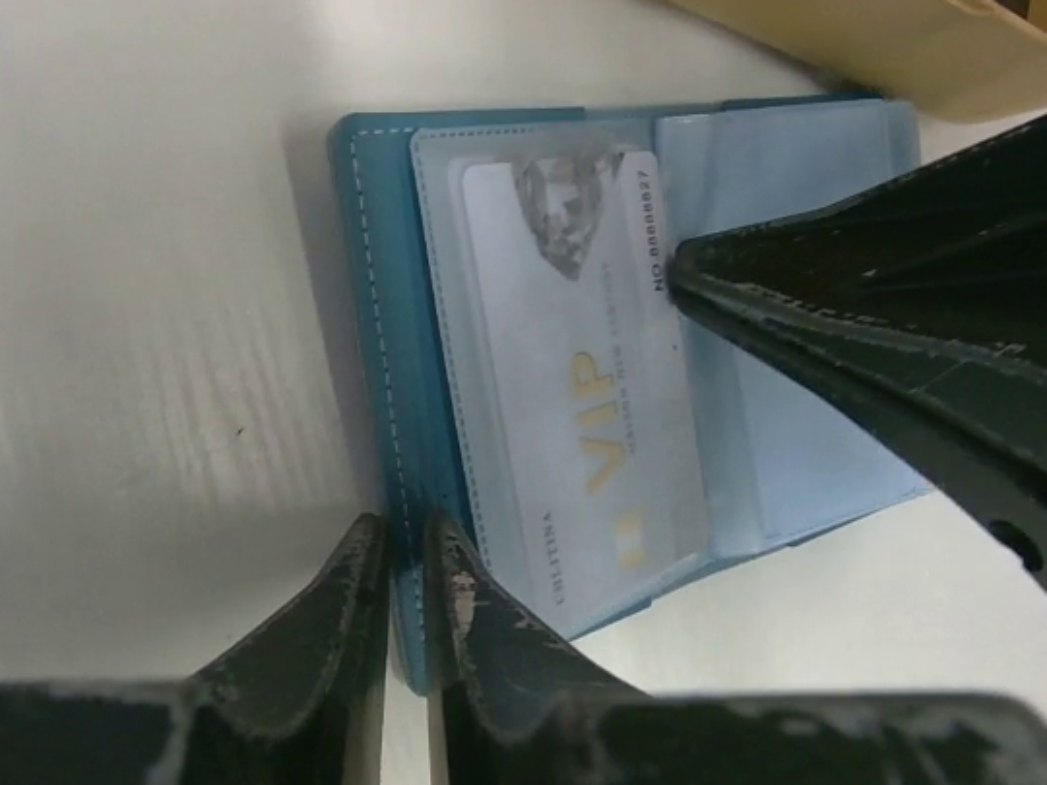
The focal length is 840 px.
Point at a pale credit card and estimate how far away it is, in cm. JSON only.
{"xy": [563, 212], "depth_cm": 15.7}
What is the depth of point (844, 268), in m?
0.15
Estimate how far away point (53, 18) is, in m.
0.12
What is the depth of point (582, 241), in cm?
16.0
